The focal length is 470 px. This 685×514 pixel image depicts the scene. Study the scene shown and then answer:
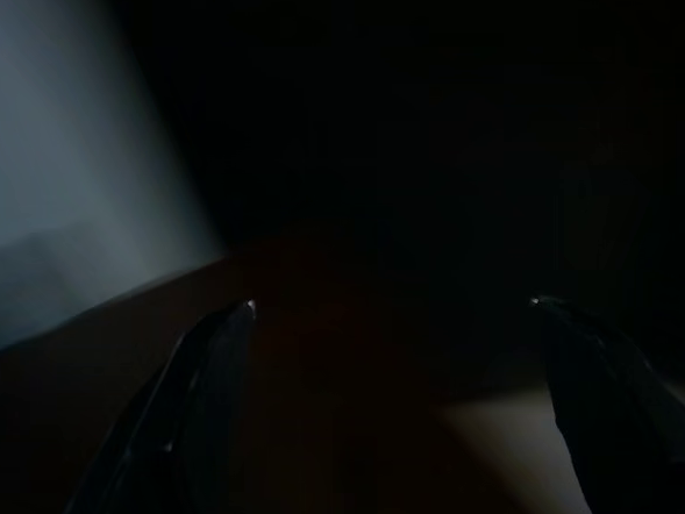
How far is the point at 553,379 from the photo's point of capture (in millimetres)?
103

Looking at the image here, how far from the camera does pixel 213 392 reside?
0.08 m

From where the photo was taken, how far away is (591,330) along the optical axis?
8.5 centimetres

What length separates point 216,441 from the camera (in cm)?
8.7

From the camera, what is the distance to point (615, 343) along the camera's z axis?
8.2cm

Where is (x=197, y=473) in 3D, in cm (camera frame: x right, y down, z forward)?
(-2.3, 3.4, 7.6)

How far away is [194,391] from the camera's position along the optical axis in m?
0.08

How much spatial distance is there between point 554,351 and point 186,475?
0.07m

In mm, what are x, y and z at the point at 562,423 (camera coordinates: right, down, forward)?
(47, 36, 100)

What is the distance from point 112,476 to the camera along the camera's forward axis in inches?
2.61

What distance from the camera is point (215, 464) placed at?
8.6 centimetres

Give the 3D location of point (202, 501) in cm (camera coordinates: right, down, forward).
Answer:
(-2.3, 4.0, 7.9)

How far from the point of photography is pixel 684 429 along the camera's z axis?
6.8cm
